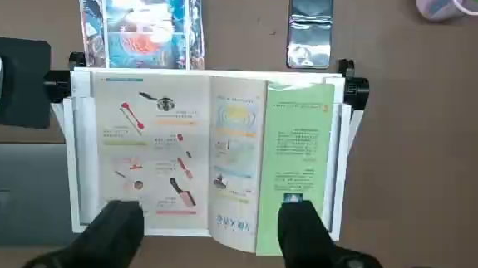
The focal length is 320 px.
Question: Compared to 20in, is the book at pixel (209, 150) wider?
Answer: No

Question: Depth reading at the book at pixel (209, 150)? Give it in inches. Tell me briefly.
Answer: Roughly 18.5in.

